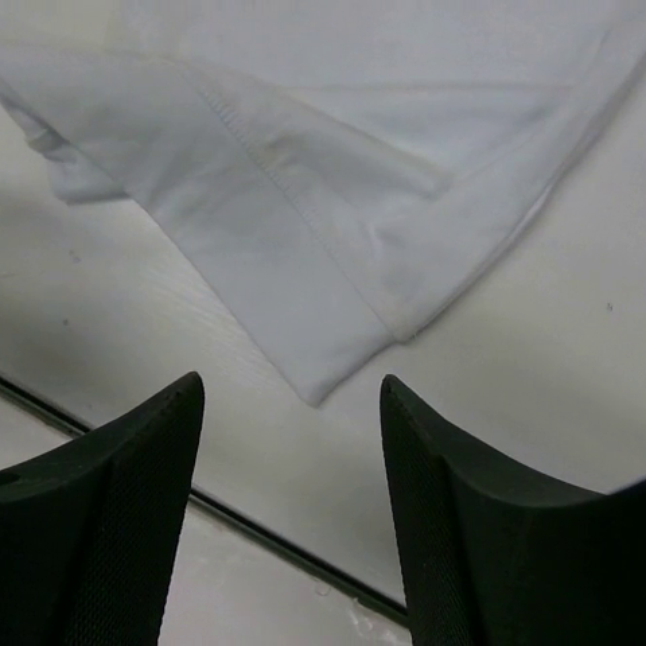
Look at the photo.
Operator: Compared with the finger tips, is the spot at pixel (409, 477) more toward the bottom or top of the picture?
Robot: Bottom
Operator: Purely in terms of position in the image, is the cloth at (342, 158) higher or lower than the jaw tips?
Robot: Higher
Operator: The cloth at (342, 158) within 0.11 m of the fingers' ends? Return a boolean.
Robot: False
